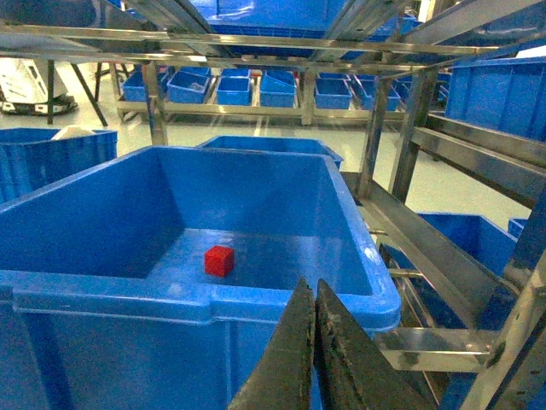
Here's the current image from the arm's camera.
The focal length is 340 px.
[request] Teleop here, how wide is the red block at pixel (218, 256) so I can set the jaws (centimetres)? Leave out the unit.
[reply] 4.7
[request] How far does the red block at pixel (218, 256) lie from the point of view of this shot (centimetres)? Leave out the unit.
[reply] 53.3
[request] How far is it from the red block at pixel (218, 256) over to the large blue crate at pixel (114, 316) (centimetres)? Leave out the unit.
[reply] 33.1
